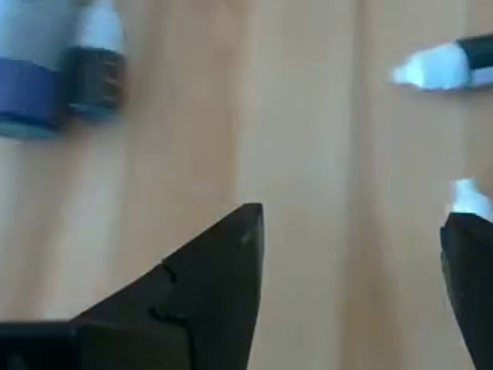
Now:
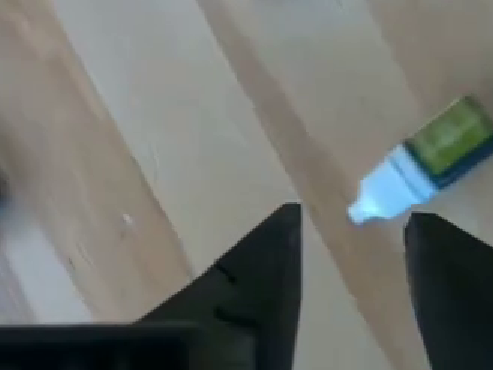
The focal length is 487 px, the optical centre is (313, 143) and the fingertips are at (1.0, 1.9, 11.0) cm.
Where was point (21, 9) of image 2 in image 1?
[229, 5]
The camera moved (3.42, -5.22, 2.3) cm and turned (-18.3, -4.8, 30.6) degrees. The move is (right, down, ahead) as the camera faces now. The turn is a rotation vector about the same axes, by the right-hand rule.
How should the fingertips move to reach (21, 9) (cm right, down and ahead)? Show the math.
Same point in image 1: (229, 5)
Lens distortion: small
Corrected for the turn = (229, 5) rotated by (18.3, 4.8, -30.6) degrees = (151, -111)
Disparity in x = 151 − 21 = 130 px
Pixels from centre = 151 − 313 = -162 px
Depth = (focal length × move right − pixels from centre × move ahead) ÷ disparity = (487 × 3.42 − (-162) × 2.3) ÷ 130 = (1665.54 − (-372.6)) ÷ 130 = 2038.14 ÷ 130 = 15.7 cm
Right of the camera = (x − centre x) × depth ÷ focal length = (21 − 313) × 15.7 ÷ 487 = -9.4 cm
Down from the camera = (y − centre y) × depth ÷ focal length = (9 − 143) × 15.7 ÷ 487 = -4.3 cm
From the fingertips = (right, down, depth) − fingertips = (-9.4, -4.3, 15.7) − (1.0, 1.9, 11.0) = (-10.4, -6.2, 4.7) cm
Between the fingers? no
